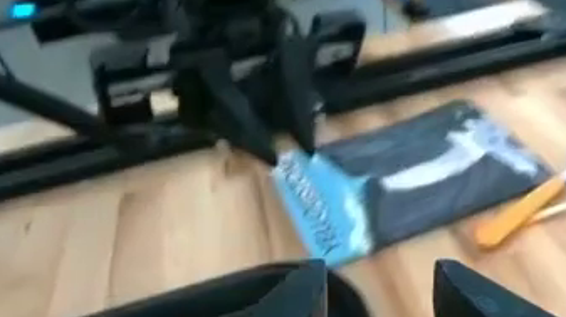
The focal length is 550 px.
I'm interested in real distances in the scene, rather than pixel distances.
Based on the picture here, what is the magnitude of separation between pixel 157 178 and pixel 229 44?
0.241 m

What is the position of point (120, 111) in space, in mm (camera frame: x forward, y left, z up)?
(364, 104, 30)

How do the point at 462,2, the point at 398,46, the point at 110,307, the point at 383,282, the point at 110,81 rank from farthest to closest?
the point at 462,2 > the point at 398,46 > the point at 110,307 > the point at 383,282 > the point at 110,81

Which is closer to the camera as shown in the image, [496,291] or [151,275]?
[496,291]

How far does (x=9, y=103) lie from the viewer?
0.537 metres

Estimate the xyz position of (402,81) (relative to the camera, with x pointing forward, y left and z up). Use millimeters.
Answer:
(592, -132, 84)

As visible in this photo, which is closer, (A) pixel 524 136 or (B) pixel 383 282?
(B) pixel 383 282

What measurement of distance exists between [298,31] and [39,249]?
0.313 meters

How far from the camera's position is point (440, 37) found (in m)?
0.675

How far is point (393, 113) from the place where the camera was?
56.3 centimetres

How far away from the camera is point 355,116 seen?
57.3cm

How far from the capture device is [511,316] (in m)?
0.076

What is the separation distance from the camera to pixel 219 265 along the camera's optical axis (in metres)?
0.438

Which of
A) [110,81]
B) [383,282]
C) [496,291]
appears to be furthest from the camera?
[383,282]

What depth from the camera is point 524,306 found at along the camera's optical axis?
7.9 cm

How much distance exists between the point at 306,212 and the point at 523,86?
11.13 inches

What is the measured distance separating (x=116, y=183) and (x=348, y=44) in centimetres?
29.6

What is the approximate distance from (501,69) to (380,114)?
15.2cm

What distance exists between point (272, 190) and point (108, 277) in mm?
157

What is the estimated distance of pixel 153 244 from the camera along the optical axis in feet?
1.563

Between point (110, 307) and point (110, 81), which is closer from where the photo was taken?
point (110, 81)

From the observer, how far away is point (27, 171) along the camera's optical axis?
0.598 m

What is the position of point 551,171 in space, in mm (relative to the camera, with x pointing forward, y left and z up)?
(434, -225, -11)
